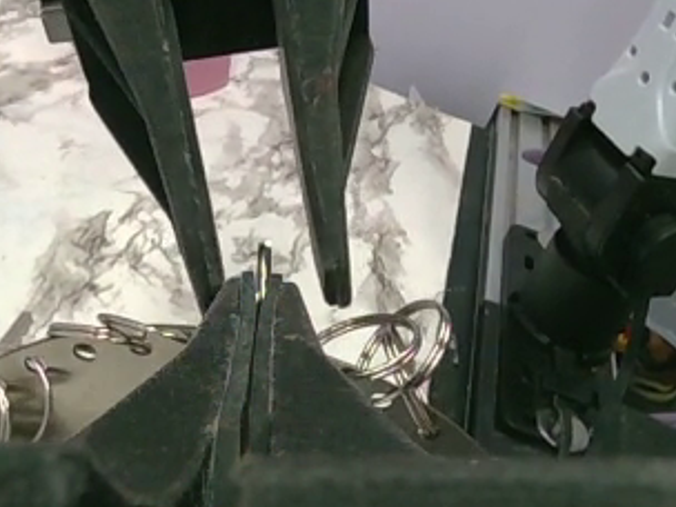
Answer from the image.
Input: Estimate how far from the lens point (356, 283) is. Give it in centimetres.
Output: roughly 53.2 centimetres
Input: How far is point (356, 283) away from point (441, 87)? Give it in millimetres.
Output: roughly 328 millimetres
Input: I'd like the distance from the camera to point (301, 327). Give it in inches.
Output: roughly 4.8 inches
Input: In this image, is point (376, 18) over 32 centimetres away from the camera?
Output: yes
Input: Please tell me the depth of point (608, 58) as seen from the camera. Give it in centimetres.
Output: roughly 75.7 centimetres
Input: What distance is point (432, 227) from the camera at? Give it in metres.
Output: roughly 0.608 metres
